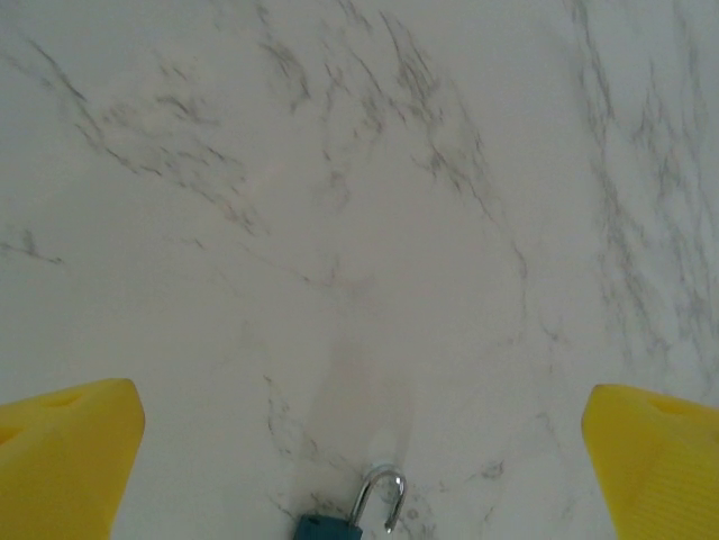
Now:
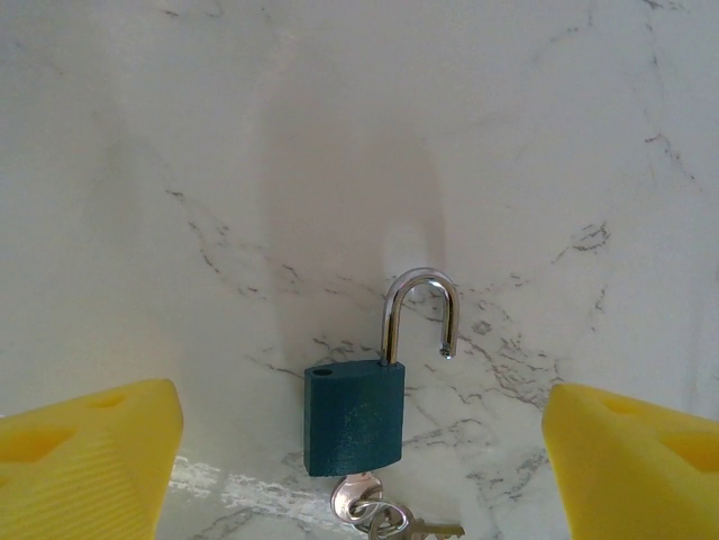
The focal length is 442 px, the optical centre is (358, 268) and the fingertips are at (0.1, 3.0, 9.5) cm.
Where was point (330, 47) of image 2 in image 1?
[380, 318]
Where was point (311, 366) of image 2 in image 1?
[304, 513]
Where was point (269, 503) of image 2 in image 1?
out of view
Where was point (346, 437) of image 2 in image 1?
out of view
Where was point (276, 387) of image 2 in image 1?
[277, 523]
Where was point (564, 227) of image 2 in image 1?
[478, 459]
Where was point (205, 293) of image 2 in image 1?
[259, 445]
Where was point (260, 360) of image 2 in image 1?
[274, 500]
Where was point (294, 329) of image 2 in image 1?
[302, 484]
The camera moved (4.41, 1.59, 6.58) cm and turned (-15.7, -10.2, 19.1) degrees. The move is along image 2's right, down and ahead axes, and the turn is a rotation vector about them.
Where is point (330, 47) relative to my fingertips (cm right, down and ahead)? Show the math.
Match in image 1: (380, 318)
Lens distortion: small
With the camera's turn undone = (380, 318) rotated by (15.7, 10.2, -19.1) degrees = (455, 174)
Parallax in y = 174 - 47 = 127 px
Pixels from centre = 174 - 268 = -94 px
Depth = (focal length * move down - pixels from centre * move ahead) / parallax = (442 * 1.59 - (-94) * 6.58) / 127 = (702.78 - (-618.52)) / 127 = 1321.3 / 127 = 10.4 cm
Right of the camera = (x - centre x) * depth / focal length = (330 - 358) * 10.4 / 442 = -0.7 cm
Down from the camera = (y - centre y) * depth / focal length = (47 - 268) * 10.4 / 442 = -5.2 cm
Offset = (right, down, depth) - fingertips = (-0.7, -5.2, 10.4) - (0.1, 3.0, 9.5) = (-0.8, -8.2, 0.9) cm
If I closed now, would that point be between the fingertips? no
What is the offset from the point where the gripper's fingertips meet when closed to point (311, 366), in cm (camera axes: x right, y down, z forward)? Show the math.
Match in image 1: (304, 513)
Lens distortion: small
With the camera's turn undone = (304, 513) rotated by (15.7, 10.2, -19.1) degrees = (440, 367)
Parallax in x = 440 - 311 = 129 px
Pixels from centre = 440 - 358 = 82 px
Depth = (focal length * move right - pixels from centre * move ahead) / parallax = (442 * 4.41 - 82 * 6.58) / 129 = (1949.22 - 539.56) / 129 = 1409.66 / 129 = 10.9 cm
Right of the camera = (x - centre x) * depth / focal length = (311 - 358) * 10.9 / 442 = -1.2 cm
Down from the camera = (y - centre y) * depth / focal length = (366 - 268) * 10.9 / 442 = 2.4 cm
Offset = (right, down, depth) - fingertips = (-1.2, 2.4, 10.9) - (0.1, 3.0, 9.5) = (-1.3, -0.6, 1.4) cm
If I closed now, would that point be between the fingertips? maybe
